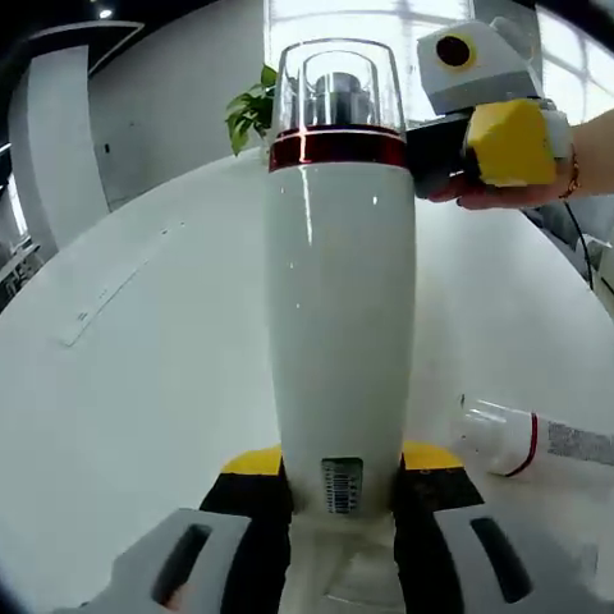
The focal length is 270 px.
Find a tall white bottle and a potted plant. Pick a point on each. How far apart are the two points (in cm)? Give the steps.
Tall white bottle: pixel (340, 227), depth: about 5.5 cm
Potted plant: pixel (250, 109), depth: about 65.4 cm
Offset in the image plane: about 74.4 cm
Depth offset = 65.4 - 5.5 = 59.9 cm
Distance = sqrt(offset in the image plane^2 + depth offset^2) = sqrt(74.4^2 + 59.9^2) = 95.5 cm
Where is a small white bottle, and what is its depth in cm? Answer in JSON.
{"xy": [508, 441], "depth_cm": 9.3}
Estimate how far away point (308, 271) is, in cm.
5.8
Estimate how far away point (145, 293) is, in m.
0.234
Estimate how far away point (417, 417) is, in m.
0.134
